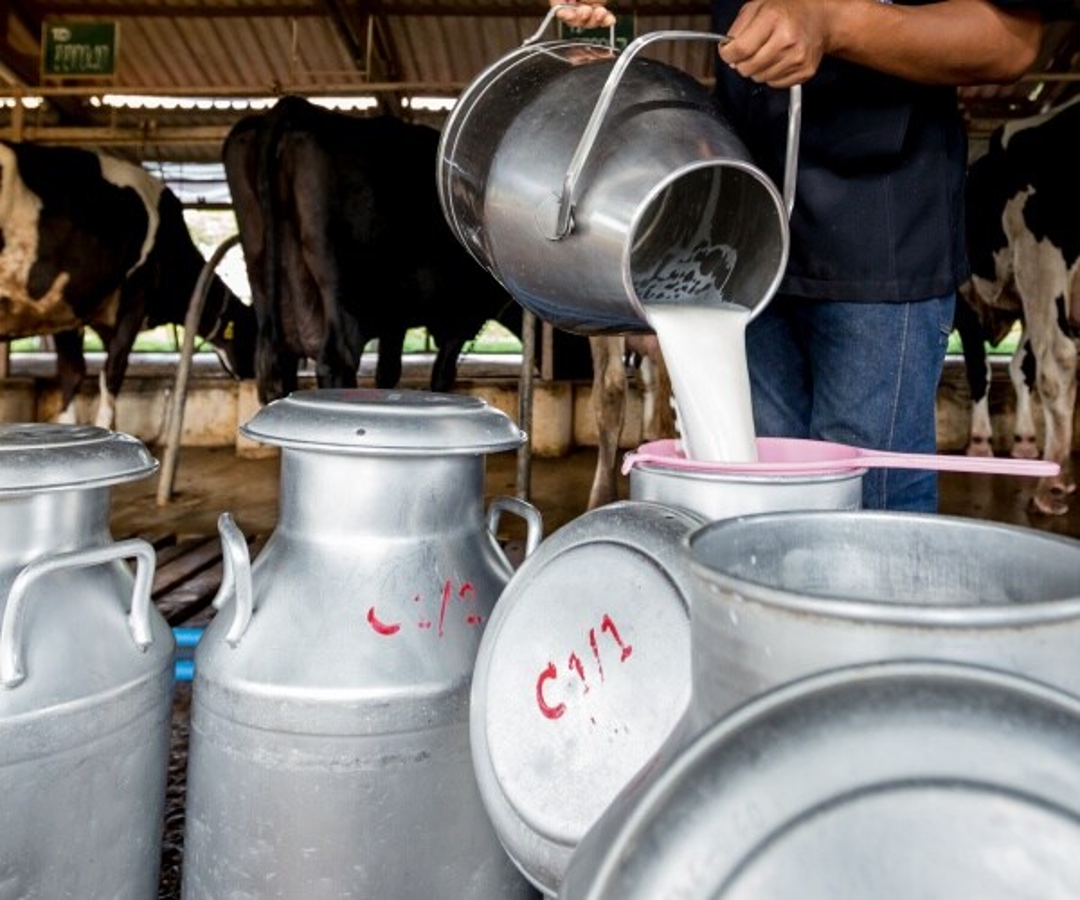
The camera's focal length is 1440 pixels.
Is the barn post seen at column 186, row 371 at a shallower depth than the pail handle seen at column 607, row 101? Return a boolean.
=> False
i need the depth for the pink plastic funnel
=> From the viewpoint of this photo, the pink plastic funnel is 117.1 centimeters away.
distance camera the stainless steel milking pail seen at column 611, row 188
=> The estimated depth of the stainless steel milking pail seen at column 611, row 188 from the camera is 119.8 centimeters.
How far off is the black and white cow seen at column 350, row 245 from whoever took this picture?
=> From the lens, the black and white cow seen at column 350, row 245 is about 352.2 centimeters away.
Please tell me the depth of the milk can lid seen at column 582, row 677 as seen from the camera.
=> From the viewpoint of this photo, the milk can lid seen at column 582, row 677 is 103.9 centimeters away.
